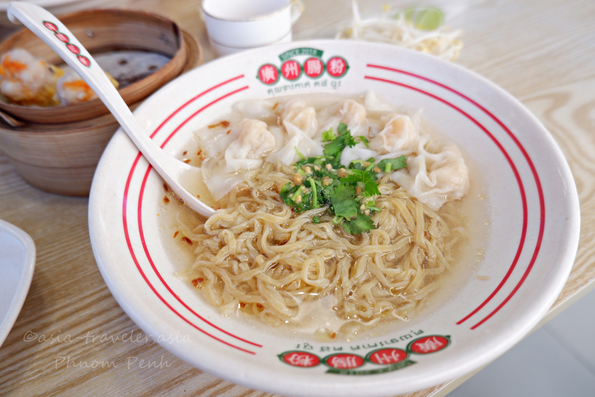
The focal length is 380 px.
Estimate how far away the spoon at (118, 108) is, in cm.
21.3
